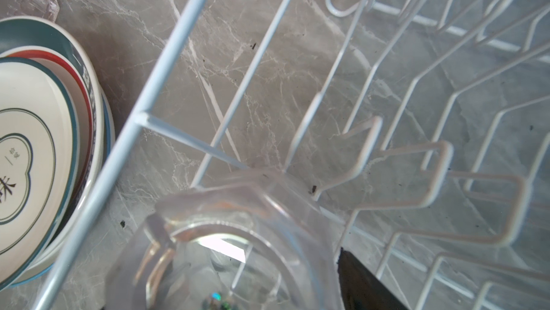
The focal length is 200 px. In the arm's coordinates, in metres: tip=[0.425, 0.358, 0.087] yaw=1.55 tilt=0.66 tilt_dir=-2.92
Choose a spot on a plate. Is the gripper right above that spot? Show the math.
Plate: pixel (24, 122)
Where the gripper would land: (267, 229)
Offset right in the picture ≈ -0.210 m
Offset up in the picture ≈ 0.084 m
Picture right, in the arm's axes = (cos(yaw), sin(yaw)) = (cos(1.55), sin(1.55)) = (0.021, 1.000)
Picture up, in the arm's axes = (-sin(yaw), cos(yaw)) = (-1.000, 0.021)
Move = offset right * picture right + offset up * picture up = -0.210 * (0.021, 1.000) + 0.084 * (-1.000, 0.021) = (-0.088, -0.208) m
Goal = tip + move = (0.425, 0.358) + (-0.088, -0.208) = (0.337, 0.150) m
Distance to move = sqrt((-0.088)^2 + (-0.208)^2) = 0.226 m
Lined up (within 0.02 m)? 0.226 >= 0.02, so no
